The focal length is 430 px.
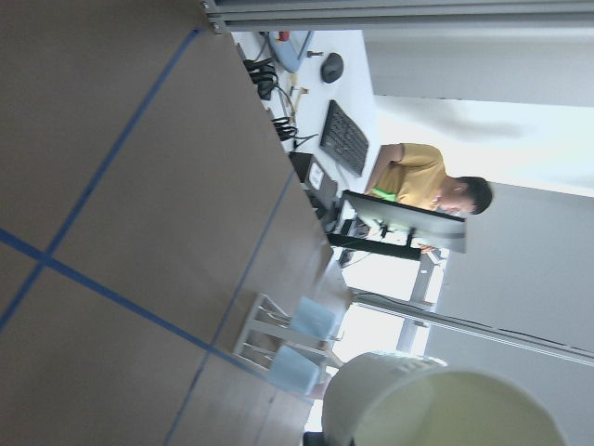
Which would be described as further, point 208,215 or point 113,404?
point 208,215

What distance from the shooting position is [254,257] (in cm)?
93.9

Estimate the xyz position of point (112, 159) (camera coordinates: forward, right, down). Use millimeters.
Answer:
(542, -232, -83)

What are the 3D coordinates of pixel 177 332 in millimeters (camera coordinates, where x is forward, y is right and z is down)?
(748, -207, 185)

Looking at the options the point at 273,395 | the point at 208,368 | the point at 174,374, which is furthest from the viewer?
the point at 273,395

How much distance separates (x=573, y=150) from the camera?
2.24 metres

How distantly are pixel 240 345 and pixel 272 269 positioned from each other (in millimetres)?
194

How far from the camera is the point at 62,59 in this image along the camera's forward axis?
0.46 metres

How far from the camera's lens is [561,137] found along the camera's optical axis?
2183 millimetres

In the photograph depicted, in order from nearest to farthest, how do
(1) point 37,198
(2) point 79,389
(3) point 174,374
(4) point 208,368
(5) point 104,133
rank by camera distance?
1. (1) point 37,198
2. (5) point 104,133
3. (2) point 79,389
4. (3) point 174,374
5. (4) point 208,368

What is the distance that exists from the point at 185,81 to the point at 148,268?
287 mm

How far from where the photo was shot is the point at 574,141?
218.9 centimetres

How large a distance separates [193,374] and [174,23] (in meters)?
0.60

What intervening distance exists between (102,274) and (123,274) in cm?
4.2

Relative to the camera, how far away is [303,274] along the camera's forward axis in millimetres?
1207

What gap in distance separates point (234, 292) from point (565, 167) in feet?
7.35

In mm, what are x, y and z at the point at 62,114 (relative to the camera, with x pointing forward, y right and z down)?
(467, -255, -120)

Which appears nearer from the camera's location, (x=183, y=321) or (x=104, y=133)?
(x=104, y=133)

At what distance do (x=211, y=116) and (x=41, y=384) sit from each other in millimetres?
458

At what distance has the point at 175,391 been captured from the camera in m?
0.76

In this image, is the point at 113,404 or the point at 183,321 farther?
the point at 183,321

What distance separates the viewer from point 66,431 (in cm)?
54.8

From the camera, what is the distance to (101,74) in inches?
19.85
